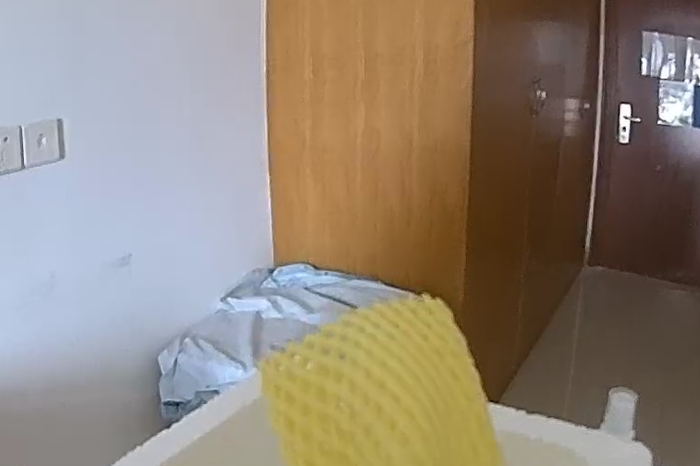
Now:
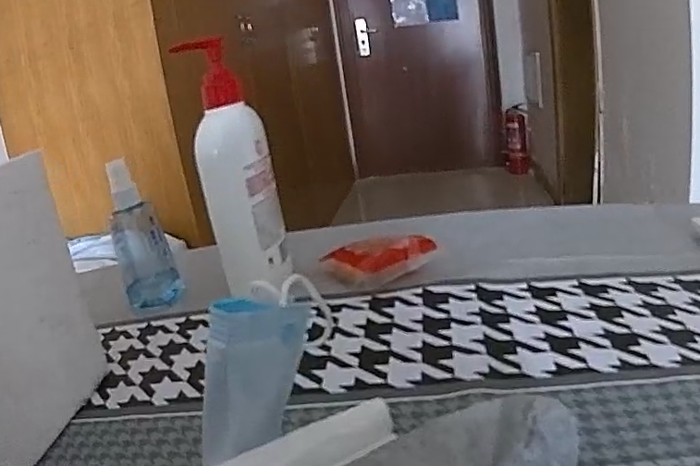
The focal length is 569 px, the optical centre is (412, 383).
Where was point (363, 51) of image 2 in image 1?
[623, 138]
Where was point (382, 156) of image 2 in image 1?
[613, 248]
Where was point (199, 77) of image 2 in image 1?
[497, 142]
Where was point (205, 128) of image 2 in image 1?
out of view
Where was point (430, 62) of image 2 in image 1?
[683, 167]
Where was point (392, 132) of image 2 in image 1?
[630, 228]
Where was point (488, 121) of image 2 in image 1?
out of view
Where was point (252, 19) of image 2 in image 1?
[542, 87]
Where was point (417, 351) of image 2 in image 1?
out of view
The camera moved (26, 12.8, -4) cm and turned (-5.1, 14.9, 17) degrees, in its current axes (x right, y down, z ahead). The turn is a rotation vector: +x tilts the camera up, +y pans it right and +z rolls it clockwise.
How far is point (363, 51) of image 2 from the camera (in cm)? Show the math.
Same point in image 1: (623, 138)
Lens distortion: too large to triangulate
Depth: about 323.4 cm
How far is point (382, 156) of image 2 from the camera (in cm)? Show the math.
Same point in image 1: (613, 248)
Lens distortion: too large to triangulate
Depth: about 363.8 cm
